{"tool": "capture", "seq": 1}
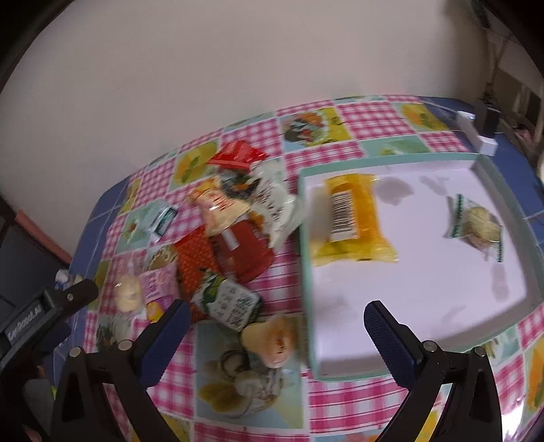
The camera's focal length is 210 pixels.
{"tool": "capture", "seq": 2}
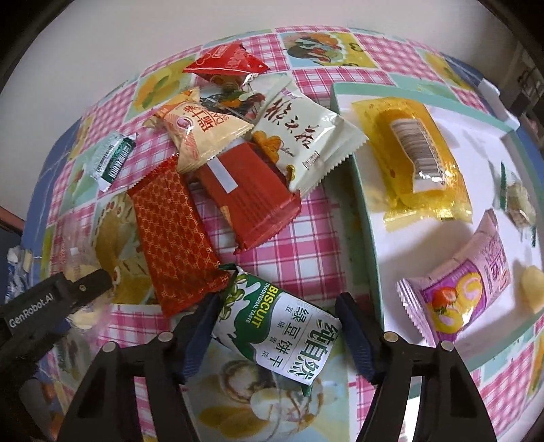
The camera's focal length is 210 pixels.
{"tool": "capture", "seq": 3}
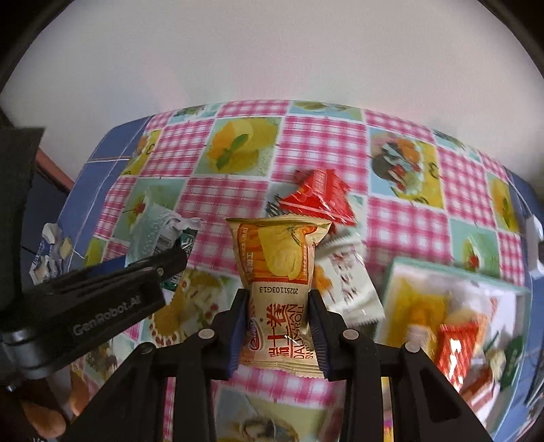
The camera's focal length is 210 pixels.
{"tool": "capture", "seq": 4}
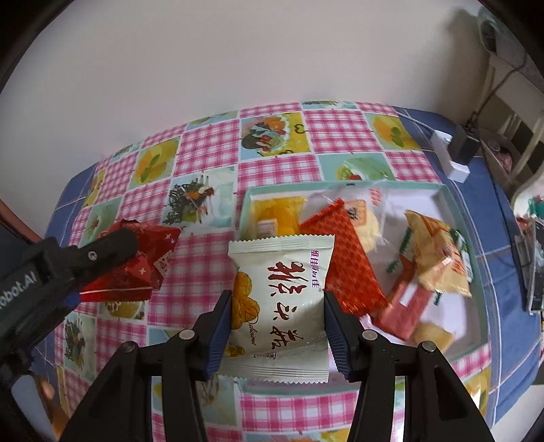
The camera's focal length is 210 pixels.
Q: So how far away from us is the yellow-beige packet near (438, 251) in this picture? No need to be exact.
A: About 0.15 m.
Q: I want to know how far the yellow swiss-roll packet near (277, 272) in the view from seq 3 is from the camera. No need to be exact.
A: About 0.11 m.
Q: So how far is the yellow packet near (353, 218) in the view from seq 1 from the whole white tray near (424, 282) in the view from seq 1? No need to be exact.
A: About 0.10 m.
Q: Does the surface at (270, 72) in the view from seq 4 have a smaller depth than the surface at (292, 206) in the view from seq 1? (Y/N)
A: N.
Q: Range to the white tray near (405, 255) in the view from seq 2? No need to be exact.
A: About 0.12 m.
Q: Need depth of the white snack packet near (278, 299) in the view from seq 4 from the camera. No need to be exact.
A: About 0.10 m.
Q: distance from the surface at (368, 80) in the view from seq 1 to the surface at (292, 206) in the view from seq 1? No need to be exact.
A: About 0.38 m.
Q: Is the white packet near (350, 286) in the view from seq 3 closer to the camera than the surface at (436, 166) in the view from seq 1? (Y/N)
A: Y.
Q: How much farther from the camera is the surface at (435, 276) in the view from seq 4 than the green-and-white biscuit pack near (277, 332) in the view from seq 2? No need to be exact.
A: 0.04 m.
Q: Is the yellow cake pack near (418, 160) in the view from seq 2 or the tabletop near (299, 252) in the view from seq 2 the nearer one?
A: The yellow cake pack.
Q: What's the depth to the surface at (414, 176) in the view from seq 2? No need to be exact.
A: About 0.09 m.
